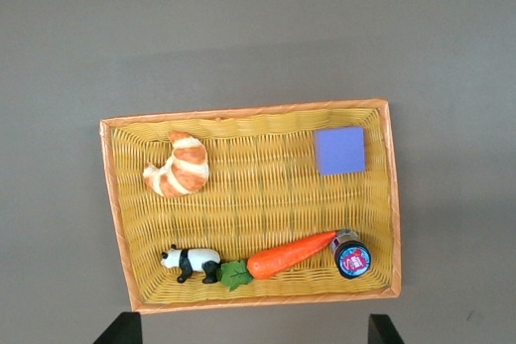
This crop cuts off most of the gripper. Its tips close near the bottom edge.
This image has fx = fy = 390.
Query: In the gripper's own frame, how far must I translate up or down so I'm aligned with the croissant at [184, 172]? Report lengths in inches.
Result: up 2.2 inches
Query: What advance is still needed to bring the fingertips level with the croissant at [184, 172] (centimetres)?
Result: 38.4 centimetres
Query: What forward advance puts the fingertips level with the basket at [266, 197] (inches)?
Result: 17.1 inches
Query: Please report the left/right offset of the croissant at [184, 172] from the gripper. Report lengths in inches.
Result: left 4.9 inches
